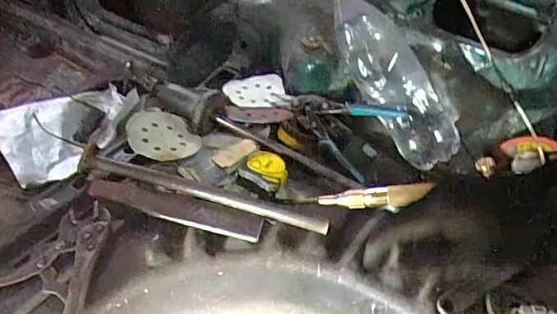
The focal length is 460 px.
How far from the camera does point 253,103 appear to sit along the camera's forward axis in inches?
33.84

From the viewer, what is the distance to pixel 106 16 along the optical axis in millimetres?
1595

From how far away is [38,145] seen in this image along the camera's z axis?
3.765 ft

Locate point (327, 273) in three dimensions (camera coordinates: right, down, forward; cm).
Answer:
(6.9, 16.3, 65.0)

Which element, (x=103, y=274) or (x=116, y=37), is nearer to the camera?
(x=103, y=274)

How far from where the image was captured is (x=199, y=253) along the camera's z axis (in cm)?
63.3

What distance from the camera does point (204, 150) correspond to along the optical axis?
2.499ft

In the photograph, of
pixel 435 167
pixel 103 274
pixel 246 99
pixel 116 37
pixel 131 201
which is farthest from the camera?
pixel 116 37

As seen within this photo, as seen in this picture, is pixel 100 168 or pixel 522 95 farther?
pixel 522 95

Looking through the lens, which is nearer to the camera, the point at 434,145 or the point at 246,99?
the point at 434,145

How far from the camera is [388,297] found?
0.626 meters

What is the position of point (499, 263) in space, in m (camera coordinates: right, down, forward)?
(0.309, 0.149, 0.648)

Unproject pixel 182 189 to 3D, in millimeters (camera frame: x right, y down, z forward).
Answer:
(-142, 48, 689)

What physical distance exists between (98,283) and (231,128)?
12.92 inches

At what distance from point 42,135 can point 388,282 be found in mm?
942

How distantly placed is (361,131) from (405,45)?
0.175 meters

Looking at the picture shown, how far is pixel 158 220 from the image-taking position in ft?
2.158

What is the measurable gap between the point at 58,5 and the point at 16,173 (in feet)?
2.579

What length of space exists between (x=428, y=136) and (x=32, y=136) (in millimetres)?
946

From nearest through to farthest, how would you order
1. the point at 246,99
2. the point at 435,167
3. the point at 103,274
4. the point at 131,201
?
the point at 103,274 → the point at 131,201 → the point at 435,167 → the point at 246,99

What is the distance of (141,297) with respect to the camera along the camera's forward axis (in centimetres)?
61.4

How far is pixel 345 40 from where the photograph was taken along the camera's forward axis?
82.7 cm

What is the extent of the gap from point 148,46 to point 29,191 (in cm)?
65.2
